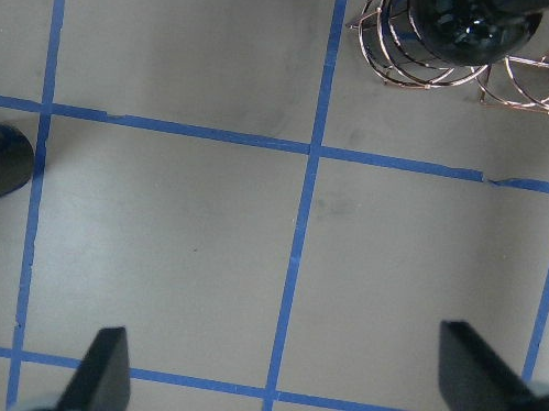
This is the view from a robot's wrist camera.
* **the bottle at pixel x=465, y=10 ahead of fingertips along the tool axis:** 12.6 cm.
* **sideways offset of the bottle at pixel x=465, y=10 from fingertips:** Right by 10.8 cm.
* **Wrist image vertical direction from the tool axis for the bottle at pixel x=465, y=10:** Up.
